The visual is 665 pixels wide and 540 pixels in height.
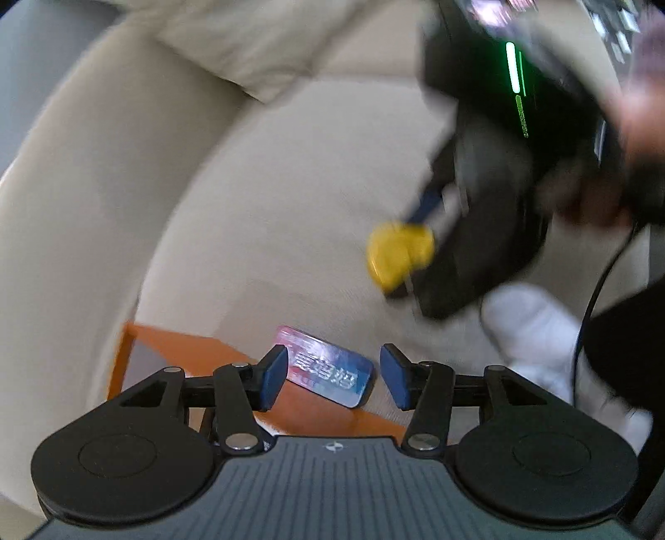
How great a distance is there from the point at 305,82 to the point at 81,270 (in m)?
0.411

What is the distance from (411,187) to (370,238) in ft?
0.199

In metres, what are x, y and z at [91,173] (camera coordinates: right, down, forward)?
(-0.338, -0.144, 0.314)

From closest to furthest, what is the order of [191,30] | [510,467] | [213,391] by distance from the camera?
[510,467]
[213,391]
[191,30]

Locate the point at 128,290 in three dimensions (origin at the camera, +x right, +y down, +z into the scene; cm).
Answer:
(-30.8, 1.9, 38.8)

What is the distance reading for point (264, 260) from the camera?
1.005ft

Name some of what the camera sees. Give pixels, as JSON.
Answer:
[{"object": "pink-and-blue tin", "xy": [328, 370]}]

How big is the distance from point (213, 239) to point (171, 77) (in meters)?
0.279

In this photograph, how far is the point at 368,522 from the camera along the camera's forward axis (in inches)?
1.58

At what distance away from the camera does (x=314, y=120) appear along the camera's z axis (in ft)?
1.120

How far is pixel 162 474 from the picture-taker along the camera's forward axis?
0.045m

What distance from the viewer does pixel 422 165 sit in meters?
0.271

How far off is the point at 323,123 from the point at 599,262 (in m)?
0.320

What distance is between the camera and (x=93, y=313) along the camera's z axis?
1.152ft

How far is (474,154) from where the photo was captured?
126mm

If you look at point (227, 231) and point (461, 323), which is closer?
point (461, 323)

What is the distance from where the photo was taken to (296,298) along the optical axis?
28.0 centimetres

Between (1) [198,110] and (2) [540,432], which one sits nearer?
(2) [540,432]
